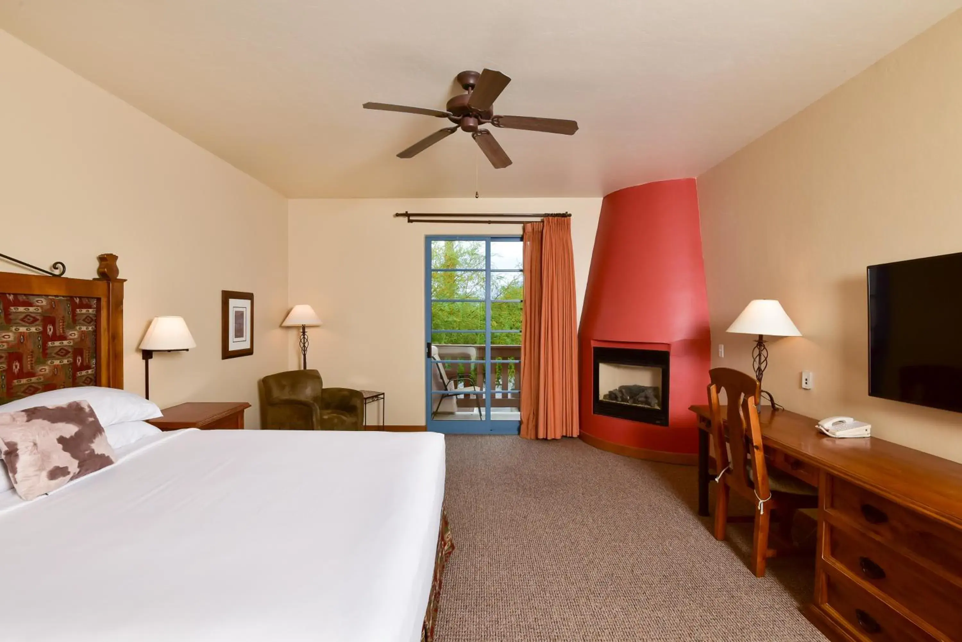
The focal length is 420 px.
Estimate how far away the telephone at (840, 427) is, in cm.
204.3
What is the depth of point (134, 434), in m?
2.018
